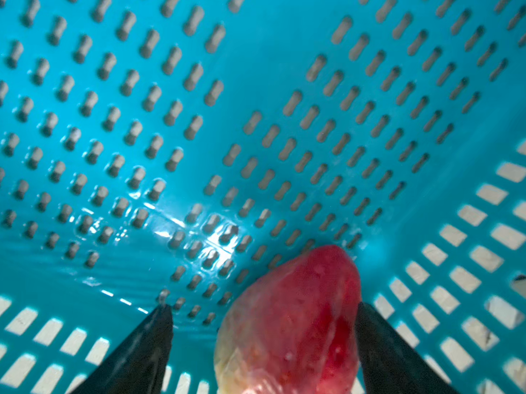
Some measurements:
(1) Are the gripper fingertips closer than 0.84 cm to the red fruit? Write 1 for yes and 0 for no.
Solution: 0
